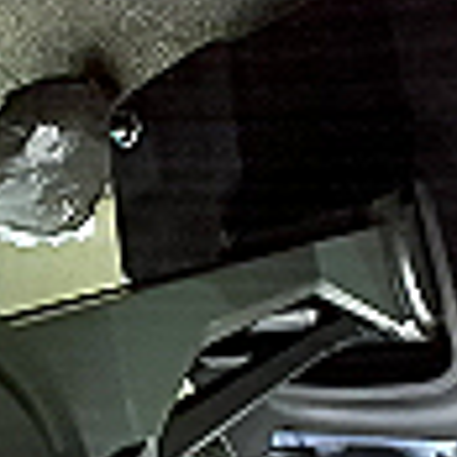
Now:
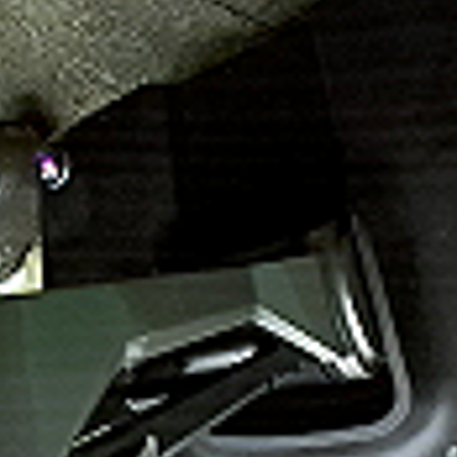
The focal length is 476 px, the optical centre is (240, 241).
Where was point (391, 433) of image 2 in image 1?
[448, 390]
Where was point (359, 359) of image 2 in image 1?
[417, 324]
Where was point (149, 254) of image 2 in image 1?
[216, 214]
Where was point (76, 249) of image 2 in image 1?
[146, 206]
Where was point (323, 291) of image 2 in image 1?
[385, 260]
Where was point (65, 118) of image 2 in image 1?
[128, 70]
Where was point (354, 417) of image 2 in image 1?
[412, 374]
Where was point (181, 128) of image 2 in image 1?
[245, 87]
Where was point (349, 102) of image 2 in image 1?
[419, 61]
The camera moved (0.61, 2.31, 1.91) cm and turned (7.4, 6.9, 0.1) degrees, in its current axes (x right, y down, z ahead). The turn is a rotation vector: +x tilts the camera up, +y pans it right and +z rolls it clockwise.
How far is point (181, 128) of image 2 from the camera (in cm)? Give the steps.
Match in image 1: (245, 87)
Lens distortion: small
With the camera's turn undone = (245, 87) rotated by (-7.4, -6.9, -0.1) degrees = (188, 152)
Parallax in y = 152 - 128 = 24 px
Pixels from centre = 152 - 241 = -89 px
Depth = (focal length × move down - pixels from centre × move ahead) / parallax = (476 × 2.31 - (-89) × 1.91) / 24 = (1099.56 - (-169.99)) / 24 = 1269.55 / 24 = 52.9 cm
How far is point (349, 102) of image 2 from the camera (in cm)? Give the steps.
Match in image 1: (419, 61)
Lens distortion: small
With the camera's turn undone = (419, 61) rotated by (-7.4, -6.9, -0.1) degrees = (350, 133)
Parallax in y = 133 - 102 = 31 px
Pixels from centre = 133 - 241 = -108 px
Depth = (focal length × move down - pixels from centre × move ahead) / parallax = (476 × 2.31 - (-108) × 1.91) / 31 = (1099.56 - (-206.28)) / 31 = 1305.84 / 31 = 42.1 cm
